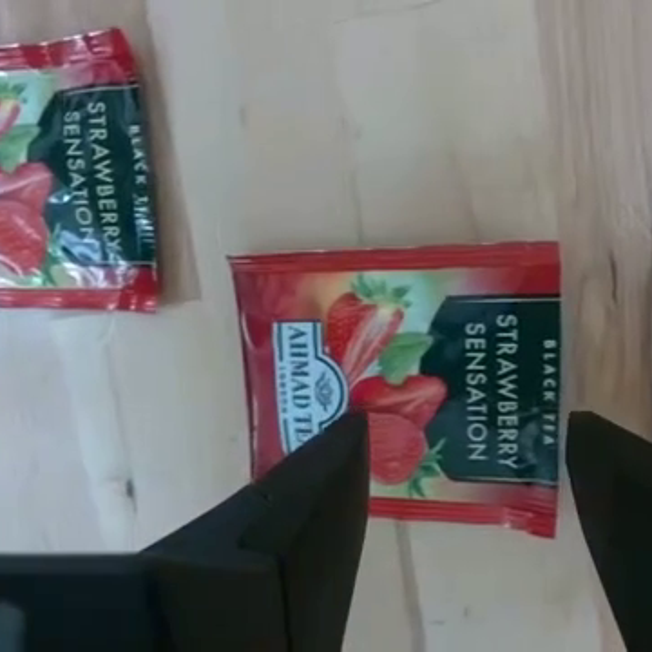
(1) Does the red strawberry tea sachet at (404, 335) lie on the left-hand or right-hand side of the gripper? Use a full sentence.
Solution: The red strawberry tea sachet at (404, 335) is positioned to the gripper's left.
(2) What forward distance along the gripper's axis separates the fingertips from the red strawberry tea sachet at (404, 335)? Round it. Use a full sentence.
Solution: To be level with the red strawberry tea sachet at (404, 335), the gripper must still advance 3 centimeters.
